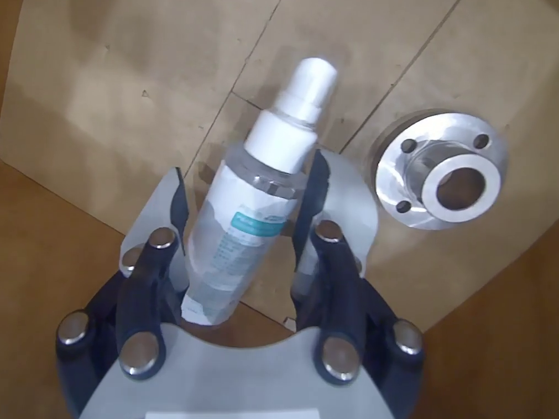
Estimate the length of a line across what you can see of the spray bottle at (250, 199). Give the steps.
True size ≈ 12.6 cm
Endpoints: (189, 321), (321, 59)
Apparent size = √((321 − 189)² + (321 − 59)²) = 293 px
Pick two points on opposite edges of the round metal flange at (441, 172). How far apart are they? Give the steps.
True size ≈ 4.6 cm
Endpoints: (423, 117), (459, 222)
Apparent size = √((459 − 423)² + (222 − 117)²) = 111 px
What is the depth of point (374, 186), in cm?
12.3
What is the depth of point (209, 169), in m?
0.139
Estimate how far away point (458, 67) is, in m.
0.105
